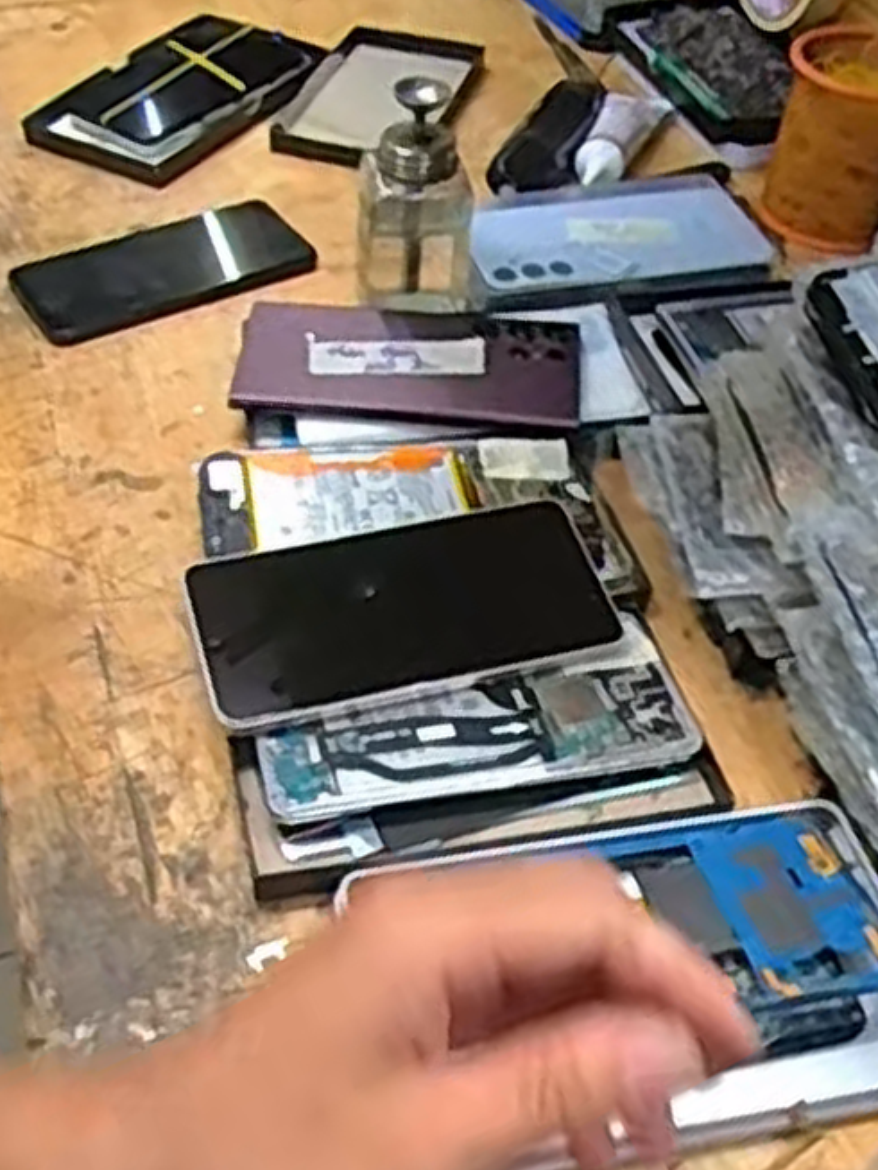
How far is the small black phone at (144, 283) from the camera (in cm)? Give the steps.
Edge pixels: (25, 312), (297, 232)
True span across the view ~ 16.0 cm
Span in pixels = sqrt((297 - 25)**2 + (312 - 232)**2) = 284 px
Focal length ~ 1290 px
Depth = focal length * true span / span in pixels = 1290 * 16.0 / 284 = 72.7 cm
